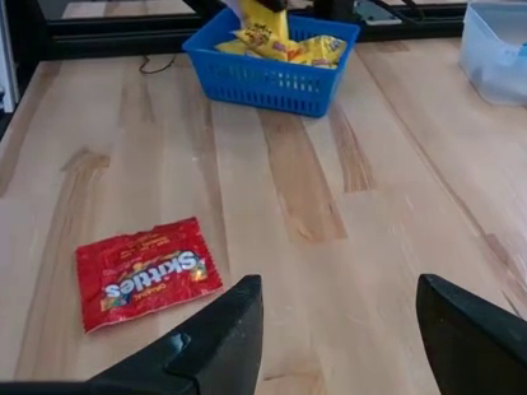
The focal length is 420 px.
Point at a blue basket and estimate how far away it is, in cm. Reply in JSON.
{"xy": [284, 87], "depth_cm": 39.5}
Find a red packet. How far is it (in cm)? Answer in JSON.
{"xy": [145, 272], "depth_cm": 26.6}
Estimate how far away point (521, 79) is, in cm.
42.9
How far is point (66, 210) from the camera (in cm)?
30.9
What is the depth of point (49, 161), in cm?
34.9
